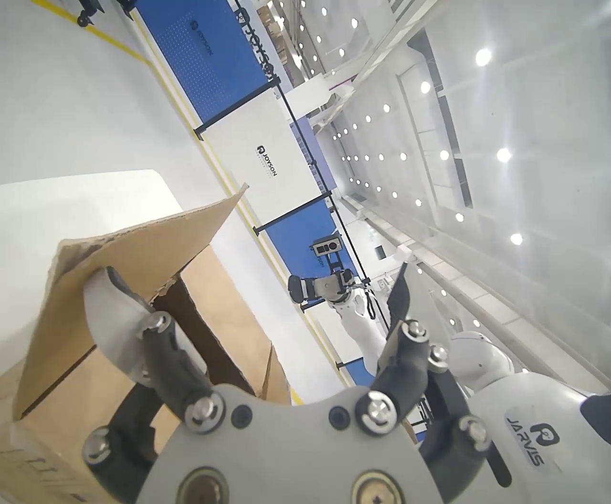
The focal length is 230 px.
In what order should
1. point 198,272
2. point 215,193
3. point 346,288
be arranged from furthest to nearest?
1. point 215,193
2. point 346,288
3. point 198,272

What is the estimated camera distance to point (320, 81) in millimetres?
4942

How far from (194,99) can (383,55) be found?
4323 millimetres

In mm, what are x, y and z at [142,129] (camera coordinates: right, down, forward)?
(-1162, -979, 1704)

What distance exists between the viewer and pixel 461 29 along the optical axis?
3.371 meters

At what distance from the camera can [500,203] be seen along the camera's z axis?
4317 mm

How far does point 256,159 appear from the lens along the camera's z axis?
2713 millimetres

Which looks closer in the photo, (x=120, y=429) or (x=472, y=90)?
(x=120, y=429)

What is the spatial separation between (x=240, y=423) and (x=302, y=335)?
3.370 metres

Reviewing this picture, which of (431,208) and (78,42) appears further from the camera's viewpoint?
(431,208)

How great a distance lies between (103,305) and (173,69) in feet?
10.845

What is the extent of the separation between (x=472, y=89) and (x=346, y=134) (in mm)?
3528

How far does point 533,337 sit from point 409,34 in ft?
20.751

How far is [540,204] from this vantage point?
11.915 ft

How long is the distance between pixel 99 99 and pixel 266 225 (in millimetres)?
2040

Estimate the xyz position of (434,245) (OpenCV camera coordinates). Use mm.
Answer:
(4090, -315, 6463)

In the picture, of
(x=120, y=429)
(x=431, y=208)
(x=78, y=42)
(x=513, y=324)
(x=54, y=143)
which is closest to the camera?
(x=120, y=429)

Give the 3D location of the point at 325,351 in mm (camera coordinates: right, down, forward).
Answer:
(552, 1602, 3799)

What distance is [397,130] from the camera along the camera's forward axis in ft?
18.915

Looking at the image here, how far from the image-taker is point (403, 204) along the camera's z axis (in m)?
6.918

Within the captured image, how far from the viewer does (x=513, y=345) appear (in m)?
4.370

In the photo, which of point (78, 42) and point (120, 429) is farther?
point (78, 42)

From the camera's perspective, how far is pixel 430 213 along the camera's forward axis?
20.733ft
